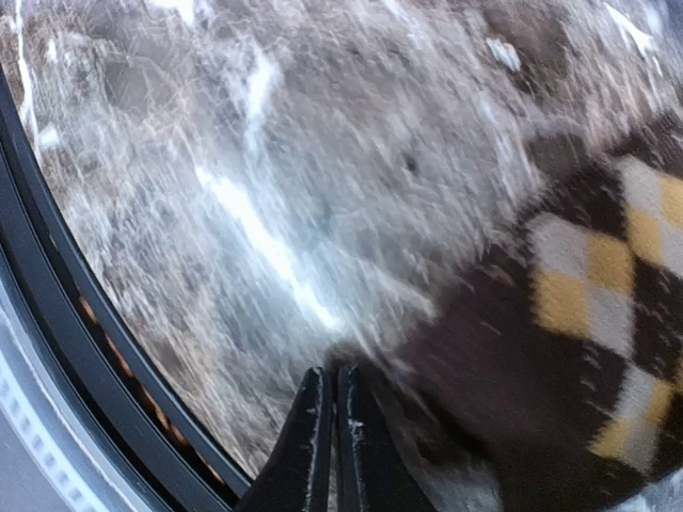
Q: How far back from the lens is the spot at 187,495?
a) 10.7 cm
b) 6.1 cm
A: a
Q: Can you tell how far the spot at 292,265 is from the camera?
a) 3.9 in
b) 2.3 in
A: a
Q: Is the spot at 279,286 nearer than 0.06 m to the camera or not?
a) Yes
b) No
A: b
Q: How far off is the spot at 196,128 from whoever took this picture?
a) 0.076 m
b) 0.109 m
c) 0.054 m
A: b
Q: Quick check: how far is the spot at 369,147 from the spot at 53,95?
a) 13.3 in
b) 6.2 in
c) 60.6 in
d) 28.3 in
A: b
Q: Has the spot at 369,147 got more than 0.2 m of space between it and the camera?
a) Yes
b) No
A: b
